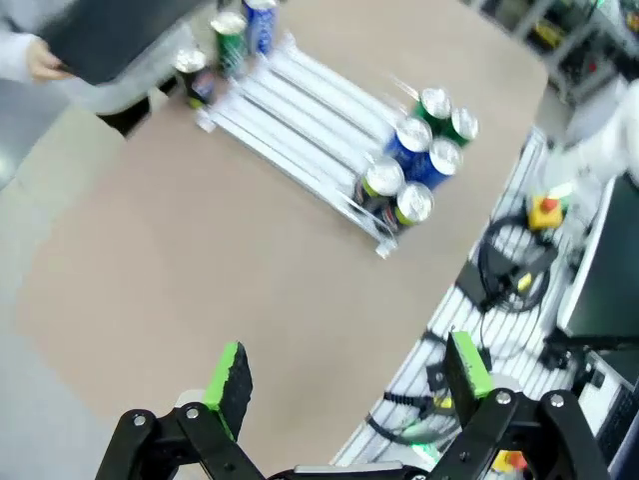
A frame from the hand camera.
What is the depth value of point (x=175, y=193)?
approximately 0.539 m

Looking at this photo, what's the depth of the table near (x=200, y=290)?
approximately 0.522 m

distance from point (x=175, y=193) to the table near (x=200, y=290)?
approximately 0.162 m

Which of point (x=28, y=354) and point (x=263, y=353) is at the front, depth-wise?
point (x=263, y=353)

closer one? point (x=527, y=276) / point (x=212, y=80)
point (x=212, y=80)

